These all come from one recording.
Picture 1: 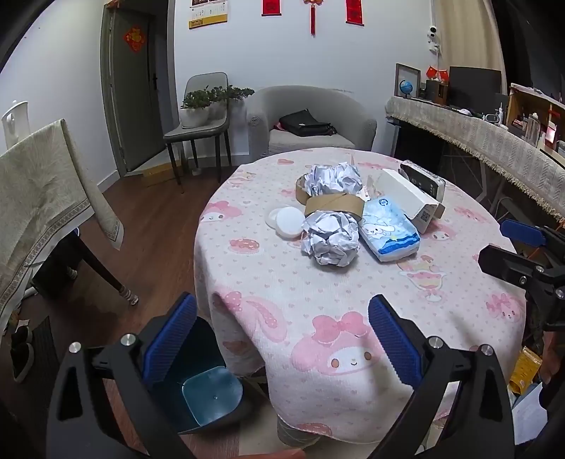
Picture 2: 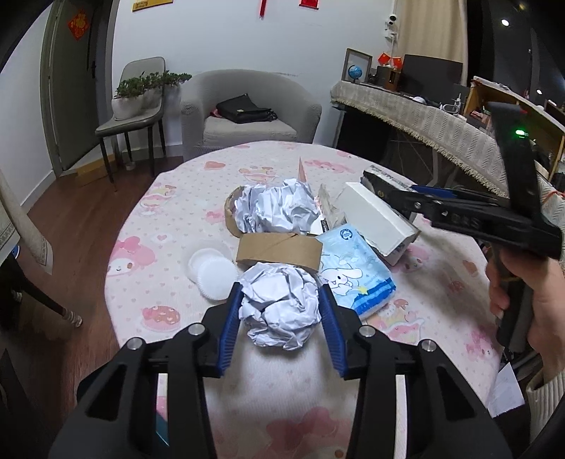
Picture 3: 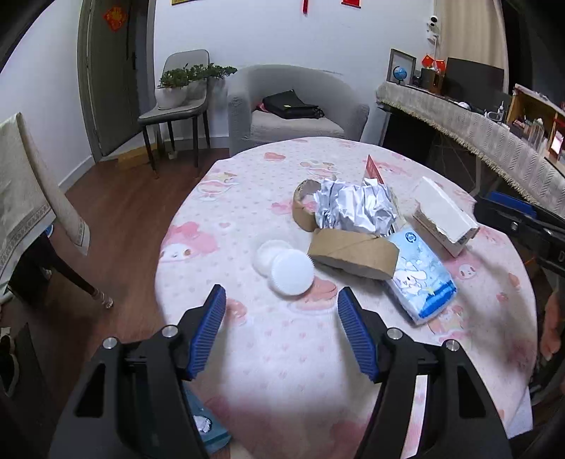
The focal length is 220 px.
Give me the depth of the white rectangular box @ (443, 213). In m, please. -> 0.157 m
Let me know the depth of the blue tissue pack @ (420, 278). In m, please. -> 0.139 m
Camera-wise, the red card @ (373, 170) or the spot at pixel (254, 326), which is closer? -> The spot at pixel (254, 326)
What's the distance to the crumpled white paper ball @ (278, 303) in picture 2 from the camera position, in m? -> 0.111 m
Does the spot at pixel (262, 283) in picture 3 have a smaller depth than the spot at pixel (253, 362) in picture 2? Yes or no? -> No
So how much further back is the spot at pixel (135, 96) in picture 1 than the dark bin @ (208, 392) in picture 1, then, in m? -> 1.175 m
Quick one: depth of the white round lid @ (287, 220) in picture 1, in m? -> 0.213 m
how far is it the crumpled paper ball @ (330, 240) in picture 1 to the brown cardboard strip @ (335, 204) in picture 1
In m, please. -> 0.052 m
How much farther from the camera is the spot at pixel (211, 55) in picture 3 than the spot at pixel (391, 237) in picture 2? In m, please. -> 0.908 m
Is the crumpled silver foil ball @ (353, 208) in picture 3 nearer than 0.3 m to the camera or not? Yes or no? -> Yes
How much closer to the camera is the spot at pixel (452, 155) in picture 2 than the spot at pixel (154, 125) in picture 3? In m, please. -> 0.739 m
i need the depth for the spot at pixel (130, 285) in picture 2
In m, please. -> 0.137 m
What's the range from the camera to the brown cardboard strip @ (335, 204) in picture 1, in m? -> 0.204 m
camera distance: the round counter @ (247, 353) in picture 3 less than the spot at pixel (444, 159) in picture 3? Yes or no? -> Yes
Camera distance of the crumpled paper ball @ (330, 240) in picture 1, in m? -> 0.166 m
